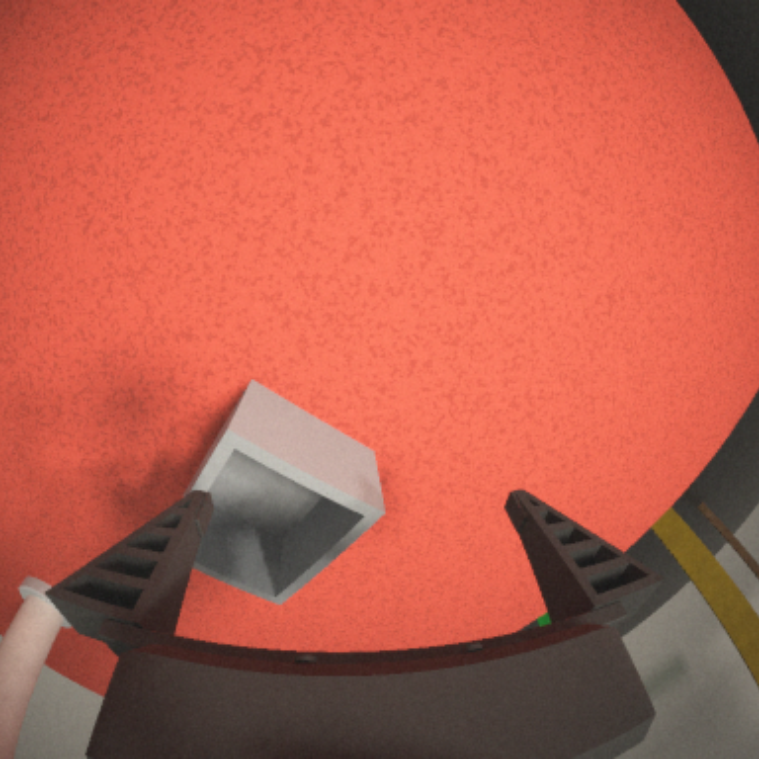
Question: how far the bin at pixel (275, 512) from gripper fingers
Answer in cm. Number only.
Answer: 13.1

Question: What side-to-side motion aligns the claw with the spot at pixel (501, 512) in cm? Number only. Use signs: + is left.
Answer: -11.7

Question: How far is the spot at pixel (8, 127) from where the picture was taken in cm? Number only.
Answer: 13.0

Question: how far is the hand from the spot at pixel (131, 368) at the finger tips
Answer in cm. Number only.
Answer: 16.0

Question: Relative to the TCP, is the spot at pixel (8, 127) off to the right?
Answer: No

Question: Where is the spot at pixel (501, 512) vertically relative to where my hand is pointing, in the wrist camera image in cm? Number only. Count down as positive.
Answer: 10.0

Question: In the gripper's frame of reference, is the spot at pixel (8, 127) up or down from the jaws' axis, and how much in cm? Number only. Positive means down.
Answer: -18.9

